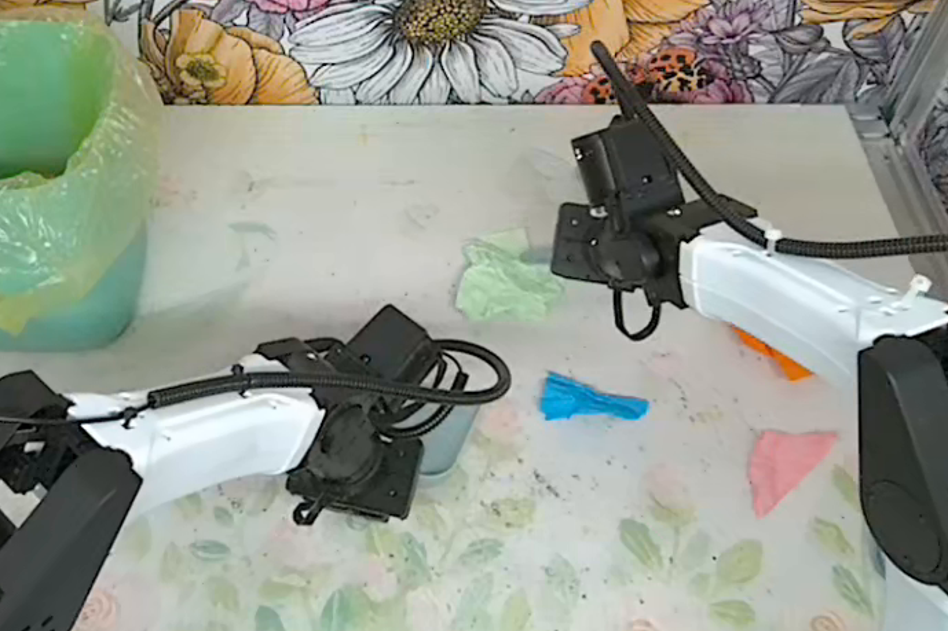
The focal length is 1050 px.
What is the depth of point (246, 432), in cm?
60.0
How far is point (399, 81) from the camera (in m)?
1.242
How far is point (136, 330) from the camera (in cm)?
104.1
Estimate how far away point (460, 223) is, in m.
1.112
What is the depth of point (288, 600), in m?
0.871
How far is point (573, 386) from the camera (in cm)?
98.9
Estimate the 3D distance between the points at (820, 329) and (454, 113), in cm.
69.4
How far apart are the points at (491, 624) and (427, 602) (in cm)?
5.6
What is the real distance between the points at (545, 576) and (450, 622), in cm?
9.1
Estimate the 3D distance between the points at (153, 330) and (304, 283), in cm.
16.1
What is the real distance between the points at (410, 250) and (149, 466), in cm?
62.4
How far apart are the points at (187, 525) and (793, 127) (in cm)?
83.5
